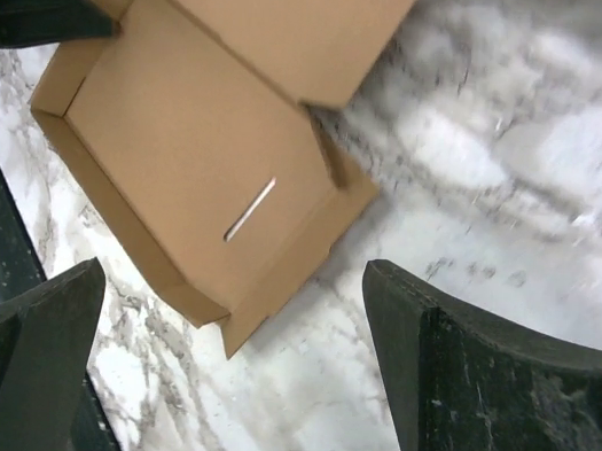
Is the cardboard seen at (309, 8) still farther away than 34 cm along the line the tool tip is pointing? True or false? False.
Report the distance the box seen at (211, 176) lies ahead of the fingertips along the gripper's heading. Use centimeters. Roughly 12.6 cm ahead of the tips.
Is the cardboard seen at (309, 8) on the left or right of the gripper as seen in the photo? Right, no doubt.
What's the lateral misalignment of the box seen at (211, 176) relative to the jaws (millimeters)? I'd say 19 mm to the left.
